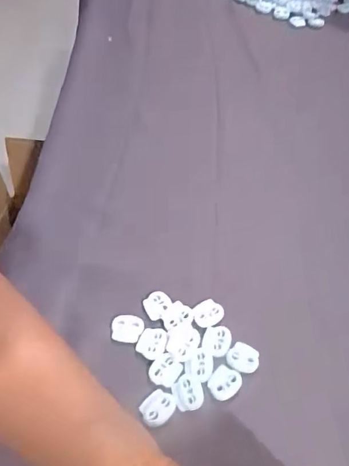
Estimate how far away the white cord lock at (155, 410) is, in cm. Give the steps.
Edge pixels: (171, 394), (144, 422)
Physical size ~ 2.5 cm
Size in pixels = sqrt((171 - 144)**2 + (422 - 394)**2) = 39 px
Focal length ~ 440 px
Distance = focal length * physical size / size in pixels = 440 * 2.5 / 39 = 28.2 cm
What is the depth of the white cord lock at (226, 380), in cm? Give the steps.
Edge pixels: (234, 369), (215, 399)
Physical size ~ 2.3 cm
Size in pixels = sqrt((234 - 215)**2 + (399 - 369)**2) = 36 px
Distance = focal length * physical size / size in pixels = 440 * 2.3 / 36 = 28.1 cm
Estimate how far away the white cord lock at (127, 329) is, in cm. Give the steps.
Edge pixels: (111, 329), (144, 329)
Physical size ~ 2.3 cm
Size in pixels = 144 - 111 = 33 px
Distance = focal length * physical size / size in pixels = 440 * 2.3 / 33 = 30.7 cm
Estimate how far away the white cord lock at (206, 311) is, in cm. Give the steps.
Edge pixels: (193, 313), (224, 313)
Physical size ~ 2.3 cm
Size in pixels = 224 - 193 = 31 px
Distance = focal length * physical size / size in pixels = 440 * 2.3 / 31 = 32.6 cm
